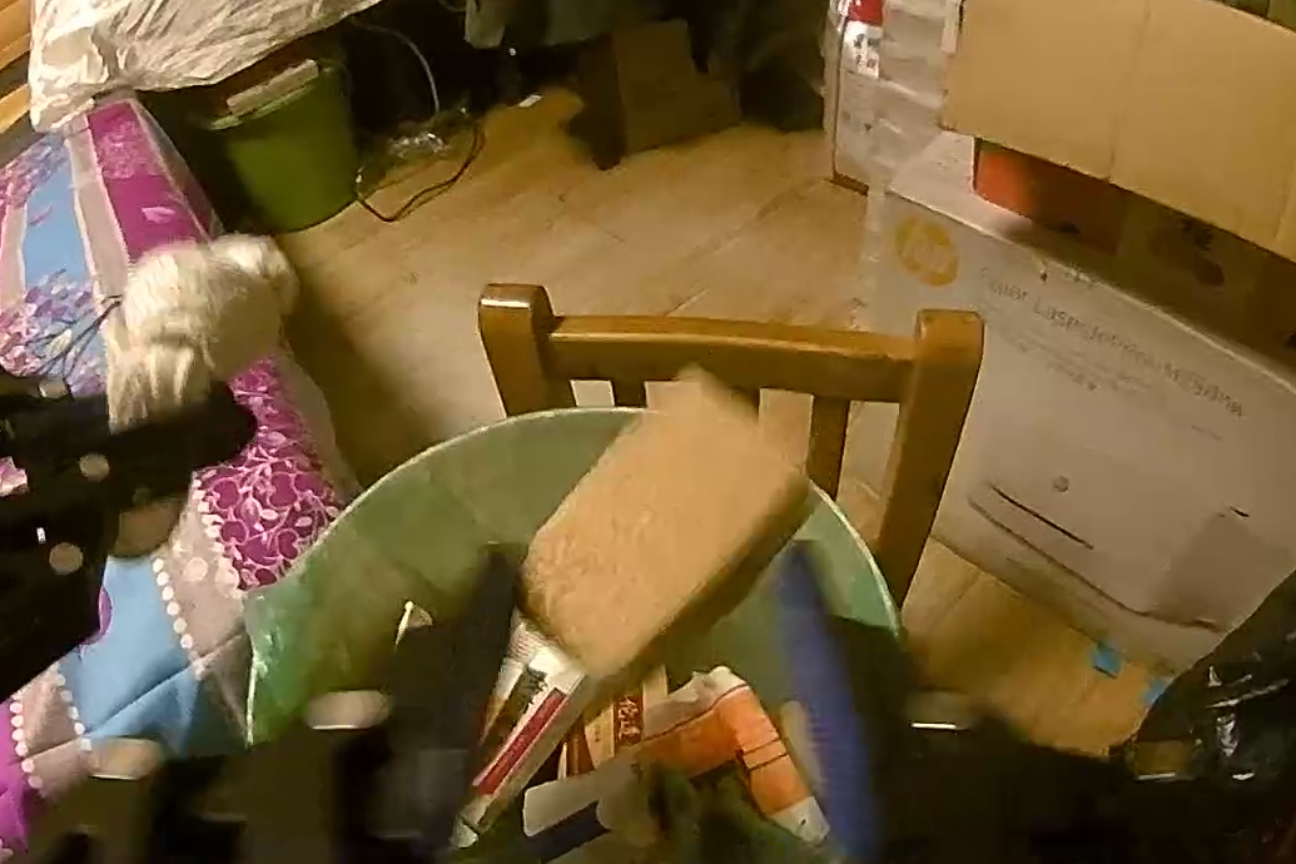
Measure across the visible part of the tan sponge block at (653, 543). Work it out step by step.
Real size ≈ 4.8 cm
Endpoints: (556, 641), (764, 433)
Size in the image = √((764 - 556)² + (641 - 433)²) = 294 px
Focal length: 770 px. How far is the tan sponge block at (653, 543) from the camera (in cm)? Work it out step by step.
Depth = focal length × real size / size in the image = 770 × 4.8 / 294 = 12.6 cm
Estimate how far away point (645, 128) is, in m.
1.49
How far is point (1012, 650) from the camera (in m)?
0.75
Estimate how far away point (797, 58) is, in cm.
142.1
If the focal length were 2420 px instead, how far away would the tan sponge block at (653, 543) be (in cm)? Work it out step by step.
Depth = focal length × real size / size in the image = 2420 × 4.8 / 294 = 39.5 cm
